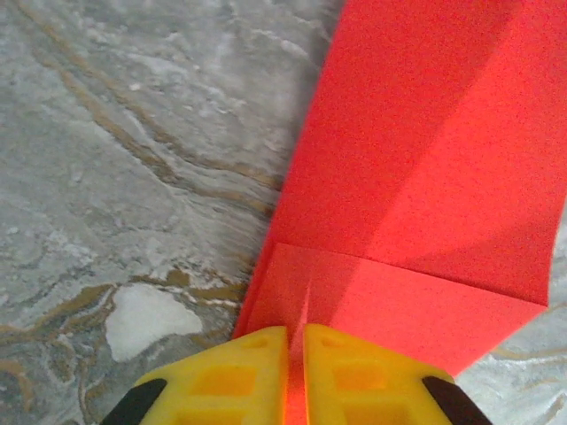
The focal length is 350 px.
Give me the range from the camera to the surface at (508, 223). Answer in meters. Format: JSON
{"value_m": 0.109}
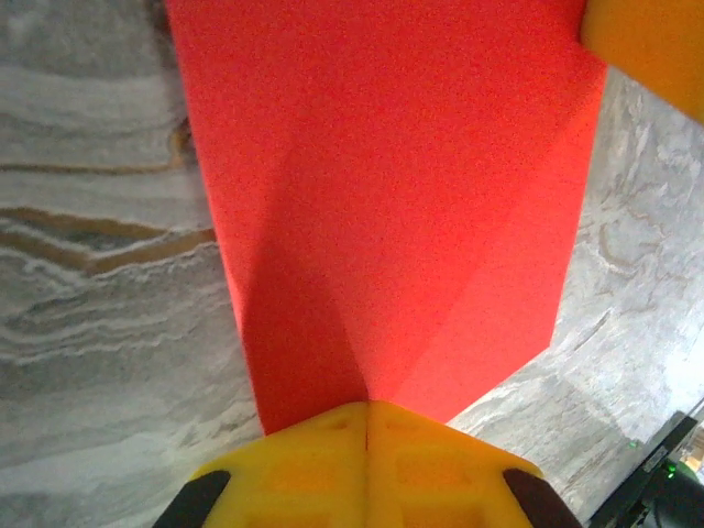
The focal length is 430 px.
Give me the range from the camera to the surface at (670, 487). Answer in meters. Format: JSON
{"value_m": 0.357}
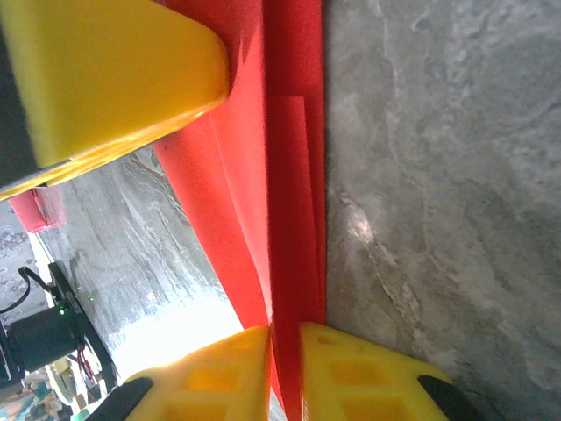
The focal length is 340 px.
Give me the range from the camera to the surface at (379, 331). Answer in meters. Format: JSON
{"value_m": 0.075}
